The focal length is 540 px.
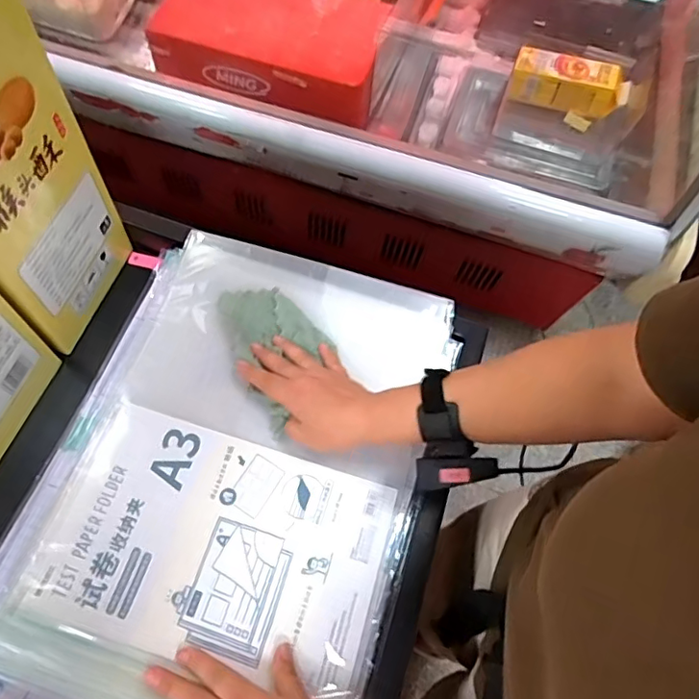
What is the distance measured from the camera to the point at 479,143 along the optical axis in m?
1.111

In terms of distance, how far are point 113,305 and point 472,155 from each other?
2.507 feet

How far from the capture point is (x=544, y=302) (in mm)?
1395

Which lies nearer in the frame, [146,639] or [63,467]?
[146,639]

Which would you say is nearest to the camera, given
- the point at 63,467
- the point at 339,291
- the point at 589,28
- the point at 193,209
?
the point at 63,467

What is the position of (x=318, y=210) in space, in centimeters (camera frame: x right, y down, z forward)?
(-7.6, -34.1, 131.9)

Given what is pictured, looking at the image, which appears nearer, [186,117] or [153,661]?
[153,661]

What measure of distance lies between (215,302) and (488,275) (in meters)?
0.918

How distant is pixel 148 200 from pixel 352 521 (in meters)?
1.221

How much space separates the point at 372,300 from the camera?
61.9 centimetres

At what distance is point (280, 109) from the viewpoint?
0.977 m

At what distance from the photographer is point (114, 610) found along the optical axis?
0.481 metres

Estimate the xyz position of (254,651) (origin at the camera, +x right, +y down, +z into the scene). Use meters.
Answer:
(-0.084, 0.265, 0.478)

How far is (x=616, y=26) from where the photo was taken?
1028 millimetres

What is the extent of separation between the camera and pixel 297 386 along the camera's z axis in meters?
0.534

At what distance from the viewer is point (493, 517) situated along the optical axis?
1.866 feet

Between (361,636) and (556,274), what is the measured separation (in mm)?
993

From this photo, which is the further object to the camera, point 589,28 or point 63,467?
point 589,28

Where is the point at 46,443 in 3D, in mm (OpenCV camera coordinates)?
(-340, 106, 601)

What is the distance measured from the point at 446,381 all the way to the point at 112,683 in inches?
14.87

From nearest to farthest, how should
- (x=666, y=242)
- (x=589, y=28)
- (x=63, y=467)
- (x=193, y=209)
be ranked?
(x=63, y=467) < (x=666, y=242) < (x=589, y=28) < (x=193, y=209)

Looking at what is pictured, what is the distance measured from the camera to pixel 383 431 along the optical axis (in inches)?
18.95

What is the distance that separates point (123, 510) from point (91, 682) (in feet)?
0.458
